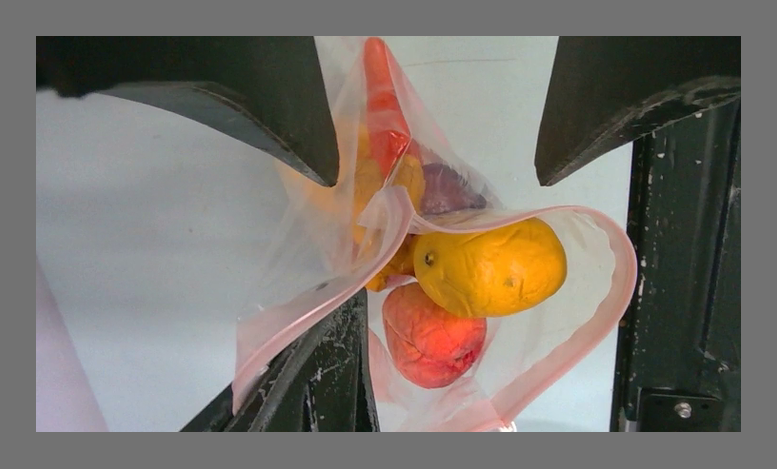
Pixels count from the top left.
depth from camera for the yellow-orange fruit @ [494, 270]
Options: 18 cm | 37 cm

18 cm

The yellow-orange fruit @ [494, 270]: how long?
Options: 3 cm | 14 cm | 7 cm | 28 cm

7 cm

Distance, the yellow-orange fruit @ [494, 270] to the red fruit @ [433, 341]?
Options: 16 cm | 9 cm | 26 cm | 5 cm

5 cm

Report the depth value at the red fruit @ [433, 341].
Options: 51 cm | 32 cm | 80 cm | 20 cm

20 cm

